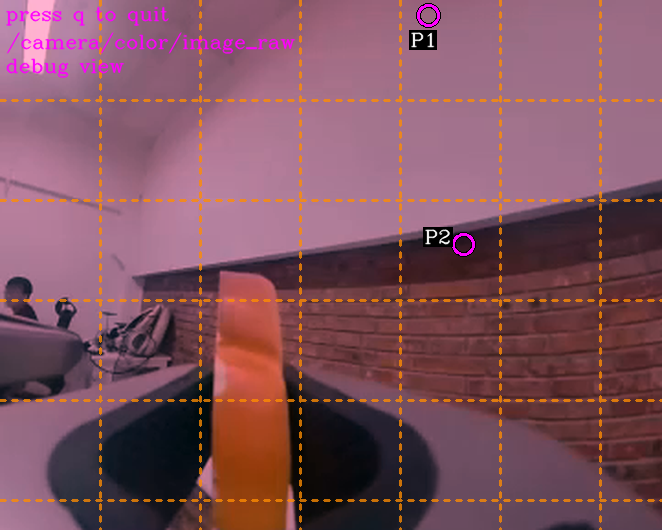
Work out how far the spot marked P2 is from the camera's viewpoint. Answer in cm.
88.6
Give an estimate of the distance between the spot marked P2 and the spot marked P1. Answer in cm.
84.4
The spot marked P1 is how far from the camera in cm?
81.7
